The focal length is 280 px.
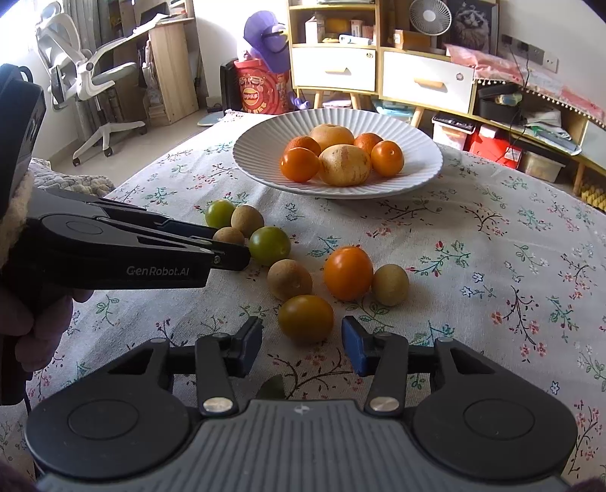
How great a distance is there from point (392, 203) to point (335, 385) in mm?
168

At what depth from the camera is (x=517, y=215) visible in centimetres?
22.6

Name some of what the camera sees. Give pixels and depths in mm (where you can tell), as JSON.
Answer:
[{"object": "bright orange fruit", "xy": [349, 273], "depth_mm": 160}, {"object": "white ribbed plate", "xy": [261, 151], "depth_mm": 274}, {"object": "desk chair", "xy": [83, 76]}, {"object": "dull orange-green fruit", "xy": [305, 319], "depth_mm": 147}, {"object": "brown fruit", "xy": [227, 235]}]

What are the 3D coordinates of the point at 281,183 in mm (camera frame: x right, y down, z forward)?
(-15, -58, 217)

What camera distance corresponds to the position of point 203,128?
1328mm

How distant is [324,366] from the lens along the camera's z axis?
0.147 metres

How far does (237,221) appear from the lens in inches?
8.17

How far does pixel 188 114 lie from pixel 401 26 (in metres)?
1.409

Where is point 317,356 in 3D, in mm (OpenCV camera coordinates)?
(10, 55, 150)

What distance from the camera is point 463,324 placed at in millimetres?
149

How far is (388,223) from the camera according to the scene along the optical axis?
215 millimetres

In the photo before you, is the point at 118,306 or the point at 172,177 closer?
the point at 118,306

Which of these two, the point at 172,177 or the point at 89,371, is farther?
the point at 172,177

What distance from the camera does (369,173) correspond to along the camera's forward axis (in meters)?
0.239

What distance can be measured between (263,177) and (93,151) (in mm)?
1939

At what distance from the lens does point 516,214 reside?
227 millimetres

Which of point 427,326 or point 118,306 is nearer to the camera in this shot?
point 427,326

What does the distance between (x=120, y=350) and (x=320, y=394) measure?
0.426 ft
